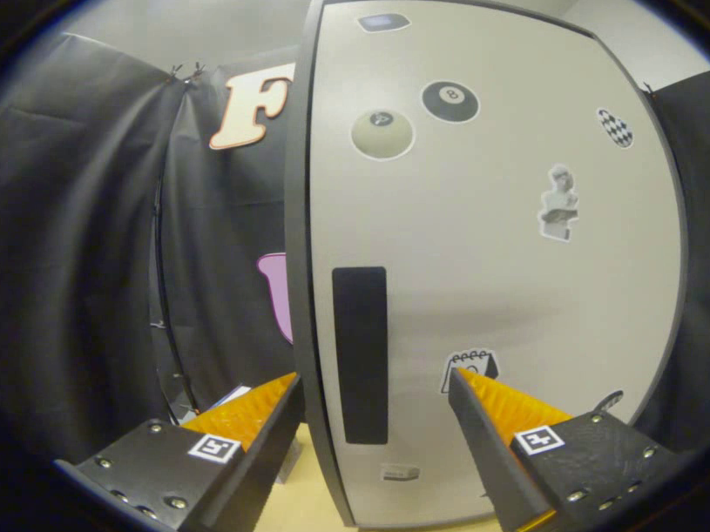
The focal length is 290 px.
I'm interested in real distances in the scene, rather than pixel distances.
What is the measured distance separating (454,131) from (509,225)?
84 mm

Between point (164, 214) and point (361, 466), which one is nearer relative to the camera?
point (361, 466)

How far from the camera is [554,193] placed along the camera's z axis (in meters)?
0.164

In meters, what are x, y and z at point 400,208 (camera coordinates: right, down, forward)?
(0.029, -0.042, 0.178)

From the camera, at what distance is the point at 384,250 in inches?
7.12

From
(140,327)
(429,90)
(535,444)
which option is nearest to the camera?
(535,444)

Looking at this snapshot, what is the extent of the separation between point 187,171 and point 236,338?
1.811 ft

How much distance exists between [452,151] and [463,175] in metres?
0.021

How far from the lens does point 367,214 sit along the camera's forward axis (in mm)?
181

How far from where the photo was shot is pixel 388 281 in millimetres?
182

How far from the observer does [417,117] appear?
0.172 m

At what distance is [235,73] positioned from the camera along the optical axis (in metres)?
0.637

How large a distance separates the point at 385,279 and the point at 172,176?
817mm

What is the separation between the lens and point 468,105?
0.546 feet

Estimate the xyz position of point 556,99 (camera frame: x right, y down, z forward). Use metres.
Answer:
(0.167, -0.164, 0.155)

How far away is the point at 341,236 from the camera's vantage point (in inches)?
7.22

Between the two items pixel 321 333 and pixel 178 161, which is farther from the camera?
pixel 178 161

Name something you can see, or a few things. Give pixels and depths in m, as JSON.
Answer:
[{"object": "long black upright handle strip", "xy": [361, 355], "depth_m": 0.187}, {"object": "black round ball sticker", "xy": [449, 102], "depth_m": 0.168}, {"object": "small statue sticker", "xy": [559, 204], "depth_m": 0.164}, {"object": "pale round ball sticker", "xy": [382, 134], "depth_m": 0.176}, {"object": "calendar sticker", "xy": [472, 362], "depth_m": 0.179}]
